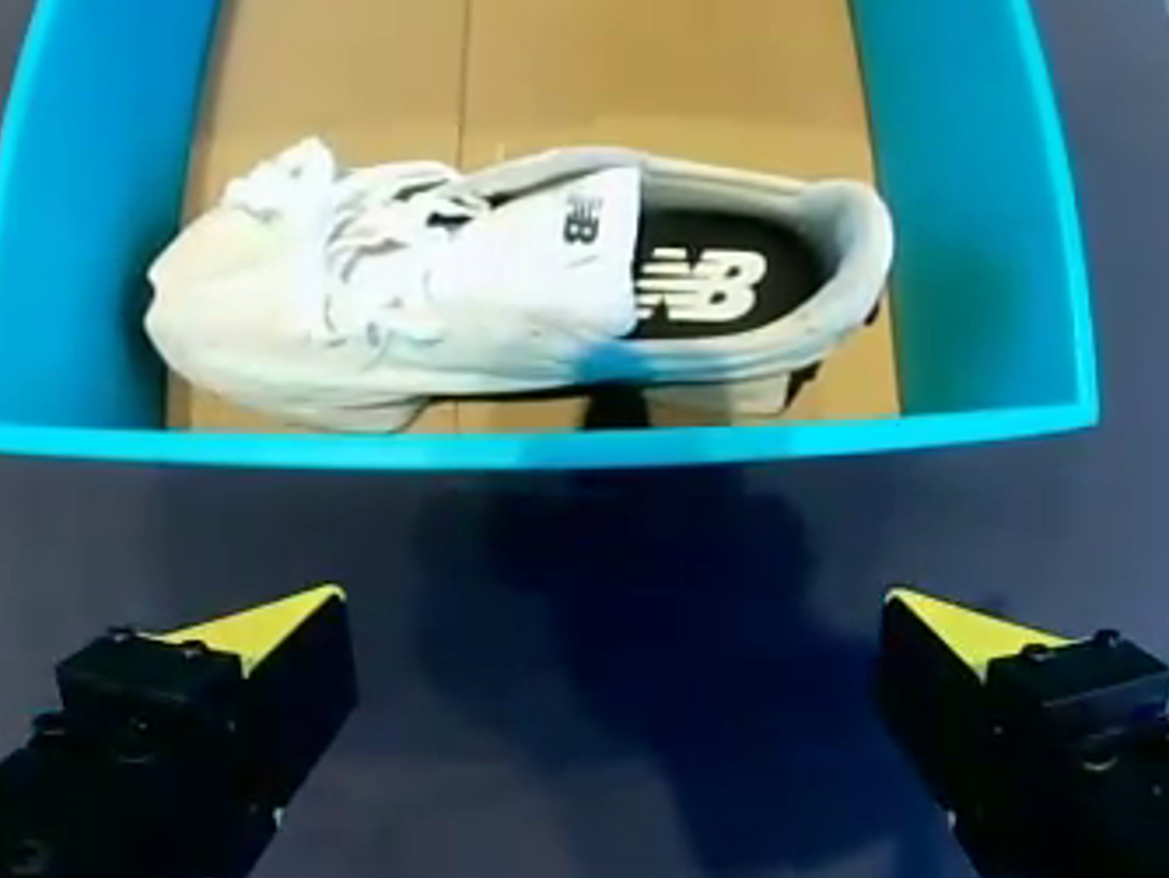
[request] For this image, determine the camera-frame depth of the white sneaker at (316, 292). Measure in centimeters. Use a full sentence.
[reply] The distance from the camera to the white sneaker at (316, 292) is 23.5 centimeters.
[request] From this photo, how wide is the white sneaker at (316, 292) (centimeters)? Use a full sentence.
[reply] From the image, the width of the white sneaker at (316, 292) is estimated at 7.7 centimeters.
